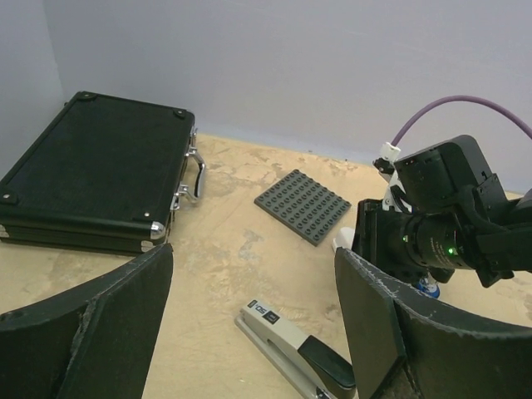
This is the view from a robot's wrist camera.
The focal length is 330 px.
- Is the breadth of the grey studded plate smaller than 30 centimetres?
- yes
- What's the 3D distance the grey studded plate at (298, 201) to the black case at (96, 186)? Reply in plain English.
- The 3D distance between the grey studded plate at (298, 201) and the black case at (96, 186) comes to 30.6 centimetres.
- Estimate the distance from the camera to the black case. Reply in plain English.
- The black case has a depth from the camera of 41.5 centimetres.
